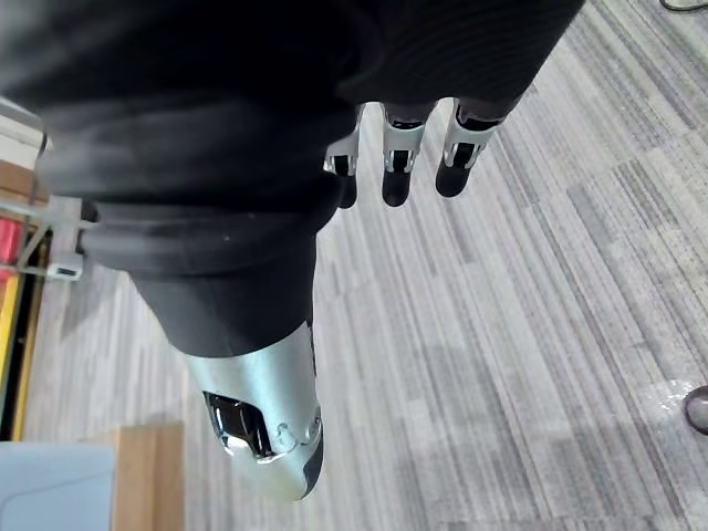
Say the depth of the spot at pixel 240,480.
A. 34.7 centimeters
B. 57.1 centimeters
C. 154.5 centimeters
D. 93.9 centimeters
D

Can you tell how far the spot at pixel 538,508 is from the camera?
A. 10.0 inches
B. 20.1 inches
B

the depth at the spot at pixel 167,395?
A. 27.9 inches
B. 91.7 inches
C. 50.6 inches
C

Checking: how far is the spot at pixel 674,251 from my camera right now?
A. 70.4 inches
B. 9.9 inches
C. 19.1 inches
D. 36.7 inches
C

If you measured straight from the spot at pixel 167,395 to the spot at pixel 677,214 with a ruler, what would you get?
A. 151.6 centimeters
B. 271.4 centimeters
A

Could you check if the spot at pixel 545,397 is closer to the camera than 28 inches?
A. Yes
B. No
A

